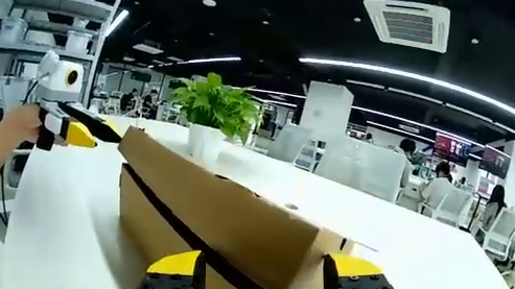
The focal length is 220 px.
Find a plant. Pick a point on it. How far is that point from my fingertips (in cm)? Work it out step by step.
Where the fingertips would meet: at (275, 245), depth: about 12.8 cm
Plant: at (212, 104), depth: about 77.9 cm
Forward = object depth - fingertip depth = 77.9 - 12.8 = 65.1 cm
Right of the fingertips: about -17.5 cm
Down from the fingertips: about -24.2 cm
Total distance = sqrt(forward^2 + right^2 + down^2) = sqrt(65.1^2 + (-17.5)^2 + (-24.2)^2) = 71.6 cm
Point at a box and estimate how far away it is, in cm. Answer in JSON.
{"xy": [263, 254], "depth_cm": 10.4}
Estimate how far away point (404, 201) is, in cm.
232.7
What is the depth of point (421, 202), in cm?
206.4
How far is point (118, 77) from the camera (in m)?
4.68
